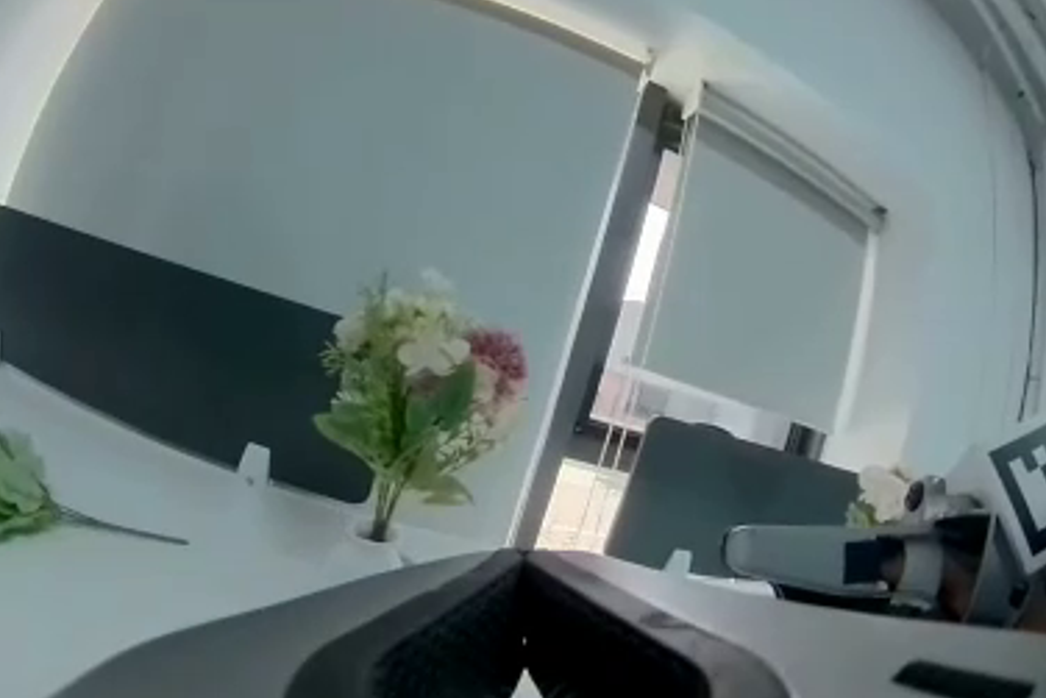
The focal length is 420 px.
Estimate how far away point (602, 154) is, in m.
0.770
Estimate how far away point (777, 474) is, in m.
0.620
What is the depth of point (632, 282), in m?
0.912
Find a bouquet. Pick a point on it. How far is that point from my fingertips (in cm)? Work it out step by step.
Where the fingertips would meet: pixel (546, 542), depth ≈ 11.0 cm
Bouquet: pixel (427, 396), depth ≈ 27.0 cm
Forward = object depth − fingertip depth = 27.0 − 11.0 = 16.0 cm
Right of the fingertips ≈ -6.7 cm
Down from the fingertips ≈ -2.3 cm
Total distance = √(forward² + right² + down²) = √(16.0² + (-6.7)² + (-2.3)²) = 17.5 cm
